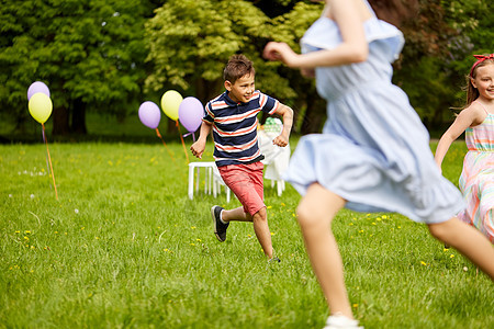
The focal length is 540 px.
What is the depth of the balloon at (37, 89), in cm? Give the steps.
Edges: (27, 91), (49, 91)
True span ≈ 34.5 cm
Span in pixels = 49 - 27 = 22 px
Depth = focal length * true span / span in pixels = 540 * 34.5 / 22 = 846.8 cm
